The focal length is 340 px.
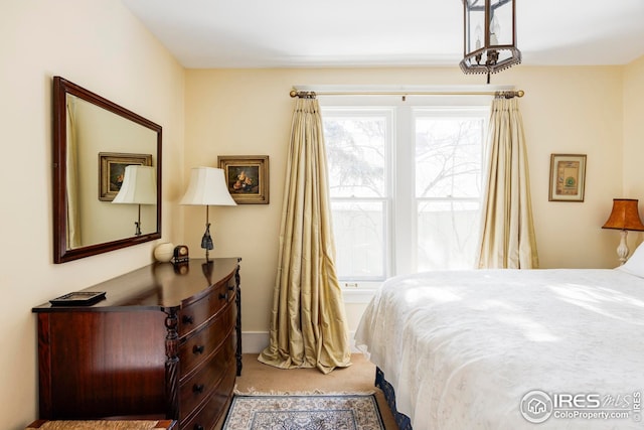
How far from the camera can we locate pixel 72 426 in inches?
51.5

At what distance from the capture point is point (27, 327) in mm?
1405

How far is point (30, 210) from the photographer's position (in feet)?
4.65

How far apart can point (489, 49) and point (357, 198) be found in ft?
6.21

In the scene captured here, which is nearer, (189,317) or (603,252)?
(189,317)

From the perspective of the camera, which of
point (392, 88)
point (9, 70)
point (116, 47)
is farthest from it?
point (392, 88)

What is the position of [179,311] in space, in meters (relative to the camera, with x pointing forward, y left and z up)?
(1.52, 0.64, -0.44)

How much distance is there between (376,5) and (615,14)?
1660mm

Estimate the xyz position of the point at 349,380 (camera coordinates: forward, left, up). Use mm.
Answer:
(2648, -218, -1299)

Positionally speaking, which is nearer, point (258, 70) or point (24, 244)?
point (24, 244)

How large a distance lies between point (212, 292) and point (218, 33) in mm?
1908

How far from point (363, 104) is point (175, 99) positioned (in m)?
1.67

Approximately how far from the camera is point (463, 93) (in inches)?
121

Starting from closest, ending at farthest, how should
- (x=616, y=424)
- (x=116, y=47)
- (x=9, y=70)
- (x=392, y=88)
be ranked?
(x=616, y=424) → (x=9, y=70) → (x=116, y=47) → (x=392, y=88)

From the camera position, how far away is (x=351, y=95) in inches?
122

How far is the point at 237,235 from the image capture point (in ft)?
10.2

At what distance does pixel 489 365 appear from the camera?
110 cm

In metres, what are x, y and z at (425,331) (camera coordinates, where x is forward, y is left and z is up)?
(1.48, -0.45, -0.51)

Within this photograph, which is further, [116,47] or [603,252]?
[603,252]

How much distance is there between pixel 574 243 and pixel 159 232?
3607mm

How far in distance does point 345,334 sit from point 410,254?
95cm

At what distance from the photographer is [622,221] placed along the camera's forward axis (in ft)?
9.21

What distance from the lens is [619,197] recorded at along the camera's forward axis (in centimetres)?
310
